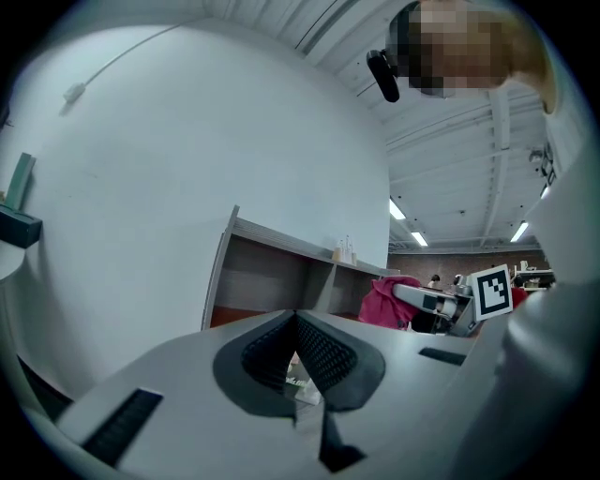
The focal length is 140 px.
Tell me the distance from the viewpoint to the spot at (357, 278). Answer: 664 mm
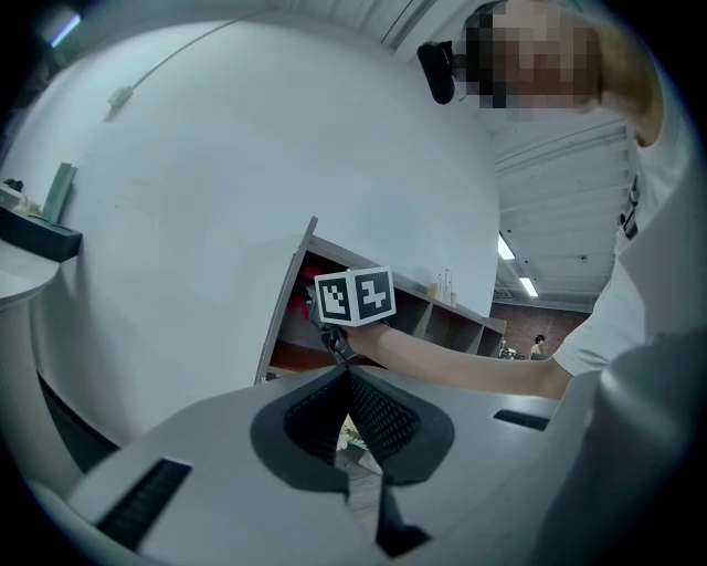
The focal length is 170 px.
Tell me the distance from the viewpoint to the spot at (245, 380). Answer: 330 mm
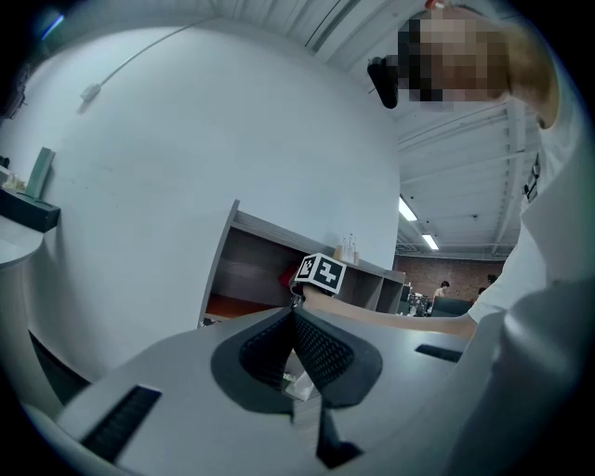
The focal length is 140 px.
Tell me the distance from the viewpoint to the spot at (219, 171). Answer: 390 mm
